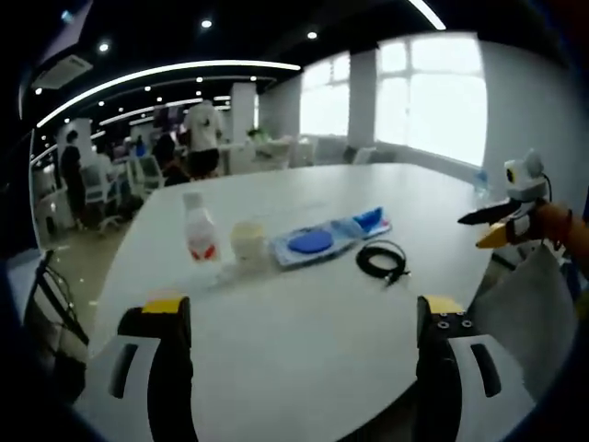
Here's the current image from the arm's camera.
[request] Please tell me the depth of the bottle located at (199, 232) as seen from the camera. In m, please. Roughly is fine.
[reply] Roughly 0.30 m.
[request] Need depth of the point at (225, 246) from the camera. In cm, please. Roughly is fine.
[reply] It's roughly 44 cm from the lens.
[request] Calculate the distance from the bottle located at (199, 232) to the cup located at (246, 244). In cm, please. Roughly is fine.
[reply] roughly 9 cm
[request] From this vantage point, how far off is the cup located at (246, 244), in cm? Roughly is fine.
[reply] It's 33 cm away.
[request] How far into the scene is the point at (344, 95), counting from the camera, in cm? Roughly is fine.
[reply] Depth: 301 cm.
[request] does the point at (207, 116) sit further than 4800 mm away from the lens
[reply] nope
